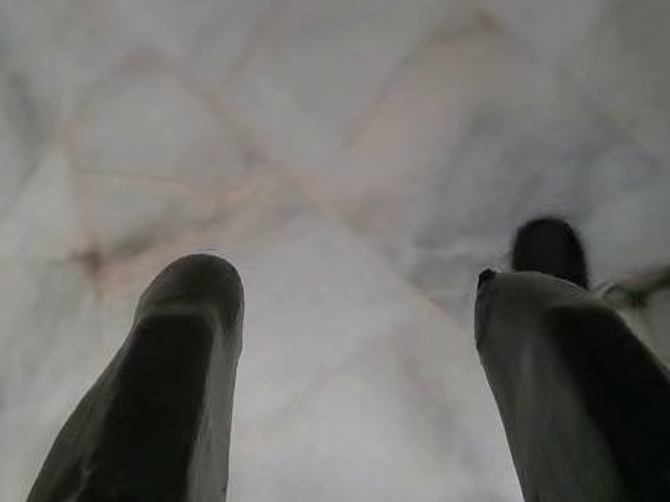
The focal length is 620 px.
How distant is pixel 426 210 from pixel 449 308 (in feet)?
0.339

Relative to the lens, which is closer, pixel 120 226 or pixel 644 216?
pixel 644 216

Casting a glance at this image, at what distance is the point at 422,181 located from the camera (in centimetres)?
63.5

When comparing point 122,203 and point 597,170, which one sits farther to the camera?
point 122,203

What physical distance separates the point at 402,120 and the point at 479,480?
1.237 feet

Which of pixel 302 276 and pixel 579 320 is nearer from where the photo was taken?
pixel 579 320

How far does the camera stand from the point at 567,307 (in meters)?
0.080

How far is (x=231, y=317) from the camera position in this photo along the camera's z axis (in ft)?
0.289

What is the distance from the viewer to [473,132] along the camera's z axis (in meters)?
0.624

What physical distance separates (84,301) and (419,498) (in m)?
0.430

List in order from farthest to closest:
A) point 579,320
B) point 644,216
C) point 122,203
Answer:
point 122,203 → point 644,216 → point 579,320

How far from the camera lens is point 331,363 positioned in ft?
2.166

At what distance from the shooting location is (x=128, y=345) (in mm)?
70

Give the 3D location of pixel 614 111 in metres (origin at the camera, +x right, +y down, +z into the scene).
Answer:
(0.271, -0.136, 0.606)

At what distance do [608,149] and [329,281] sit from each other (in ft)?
1.002

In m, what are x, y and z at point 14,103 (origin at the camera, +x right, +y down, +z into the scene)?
(-0.393, -0.180, 0.729)

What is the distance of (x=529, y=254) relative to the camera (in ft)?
2.009

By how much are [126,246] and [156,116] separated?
151mm

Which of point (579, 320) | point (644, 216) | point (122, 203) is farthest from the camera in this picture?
point (122, 203)

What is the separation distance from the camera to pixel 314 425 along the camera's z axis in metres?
0.667

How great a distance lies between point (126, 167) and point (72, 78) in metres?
0.135

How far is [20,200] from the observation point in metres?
0.724

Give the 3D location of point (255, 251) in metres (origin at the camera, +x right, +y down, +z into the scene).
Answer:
(-0.086, 0.000, 0.665)
